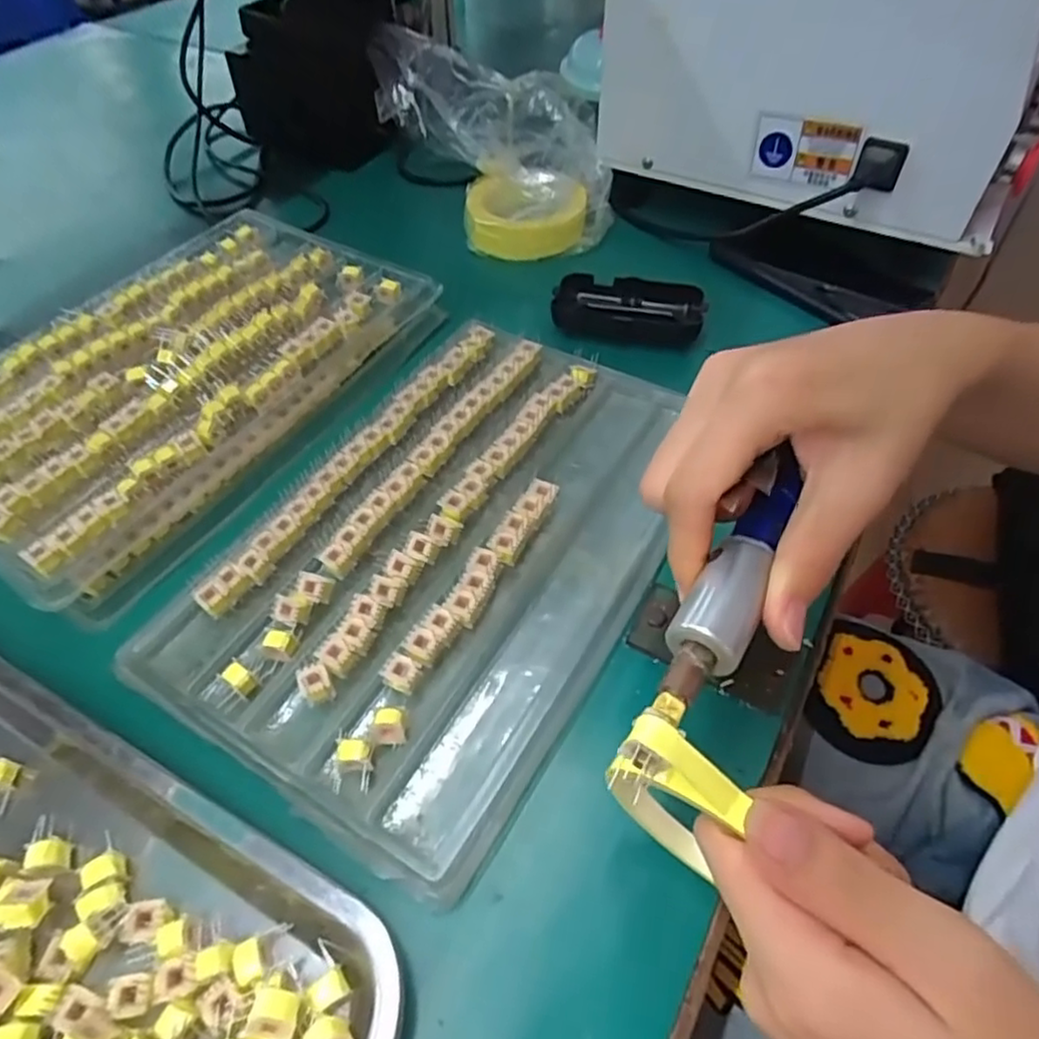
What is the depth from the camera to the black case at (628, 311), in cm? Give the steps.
Opposite edges: (551, 301), (704, 320)
Actual size across the line of sight ≈ 11.7 cm
Size in pixels = √((704 - 551)² + (320 - 301)²) = 154 px
Focal length ≈ 670 px
Depth = focal length · actual size / size in pixels = 670 · 11.7 / 154 = 50.9 cm
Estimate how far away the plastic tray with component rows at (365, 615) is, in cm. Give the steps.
Opposite edges: (641, 379), (306, 818)
Actual size across the line of sight ≈ 31.6 cm
Size in pixels = √((641 - 306)² + (818 - 379)²) = 552 px
Depth = focal length · actual size / size in pixels = 670 · 31.6 / 552 = 38.4 cm
